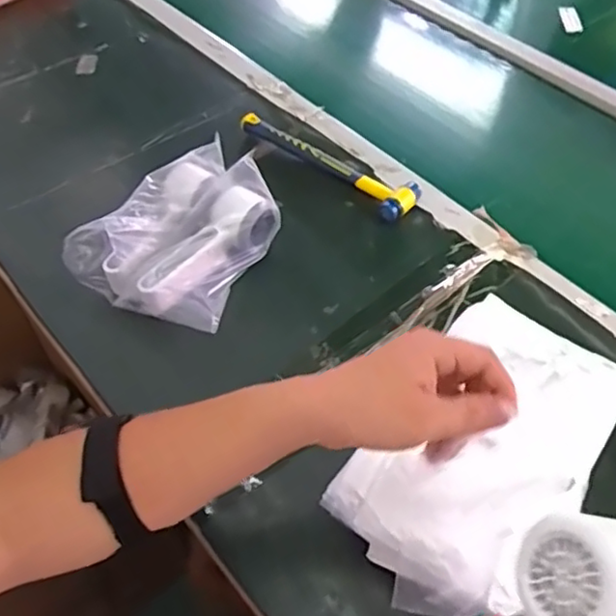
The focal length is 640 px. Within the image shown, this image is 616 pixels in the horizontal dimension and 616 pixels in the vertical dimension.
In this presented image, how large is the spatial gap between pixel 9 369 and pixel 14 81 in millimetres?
469

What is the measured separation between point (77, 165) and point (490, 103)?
6.559ft

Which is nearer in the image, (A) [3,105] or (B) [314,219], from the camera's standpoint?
(B) [314,219]

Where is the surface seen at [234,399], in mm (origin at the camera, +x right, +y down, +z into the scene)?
(-46, 57, 400)

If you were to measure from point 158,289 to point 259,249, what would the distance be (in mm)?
119

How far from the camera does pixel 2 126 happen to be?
816 mm

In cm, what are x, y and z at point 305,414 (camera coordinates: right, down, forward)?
(-0.1, 6.6, 39.3)

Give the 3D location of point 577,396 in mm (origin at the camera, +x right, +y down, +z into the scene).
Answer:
(220, 72, 521)

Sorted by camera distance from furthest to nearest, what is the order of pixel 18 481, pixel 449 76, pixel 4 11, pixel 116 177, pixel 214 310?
pixel 449 76, pixel 4 11, pixel 116 177, pixel 214 310, pixel 18 481

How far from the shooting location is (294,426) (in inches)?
15.56

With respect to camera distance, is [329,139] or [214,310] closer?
[214,310]

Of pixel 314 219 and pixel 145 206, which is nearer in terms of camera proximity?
pixel 145 206

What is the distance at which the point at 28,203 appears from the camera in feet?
2.42

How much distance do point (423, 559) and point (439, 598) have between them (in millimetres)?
27

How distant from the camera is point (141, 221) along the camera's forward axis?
62.1cm

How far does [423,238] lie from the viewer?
706 millimetres

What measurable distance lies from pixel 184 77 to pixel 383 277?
442 millimetres

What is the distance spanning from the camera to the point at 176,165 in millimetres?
670

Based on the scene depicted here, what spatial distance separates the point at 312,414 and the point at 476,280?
0.32 meters

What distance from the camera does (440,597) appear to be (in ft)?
1.44

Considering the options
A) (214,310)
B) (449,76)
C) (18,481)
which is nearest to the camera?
(18,481)

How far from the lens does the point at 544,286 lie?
648mm

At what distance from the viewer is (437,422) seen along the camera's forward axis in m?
0.37
